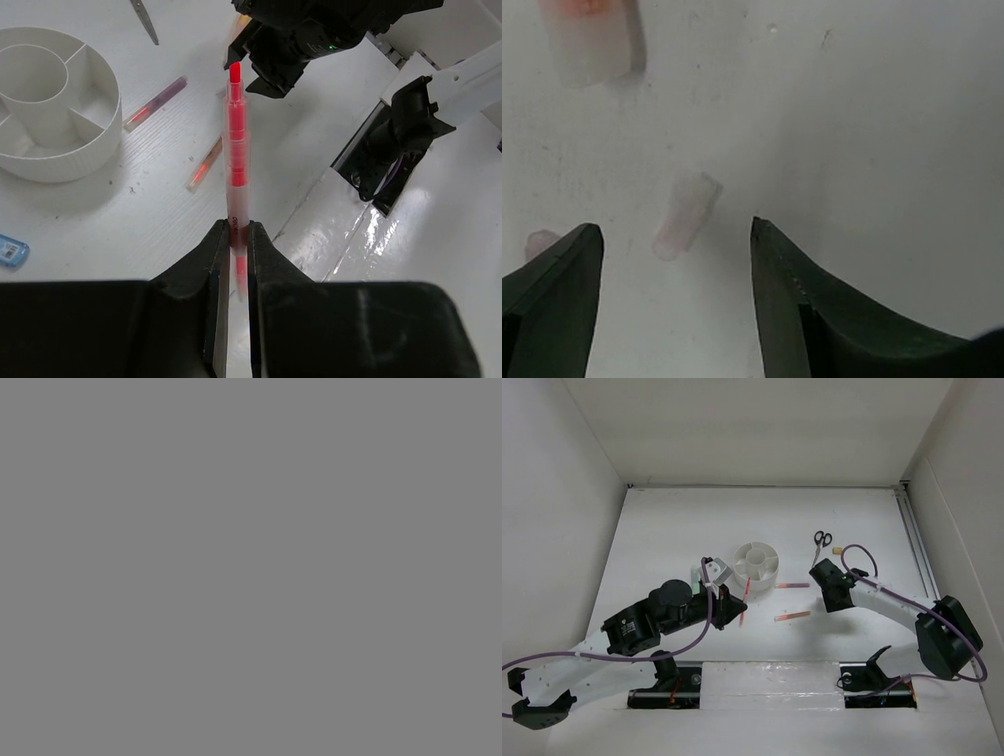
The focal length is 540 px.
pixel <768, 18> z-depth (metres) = 0.139
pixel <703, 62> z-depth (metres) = 0.150
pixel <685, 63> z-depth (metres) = 0.151
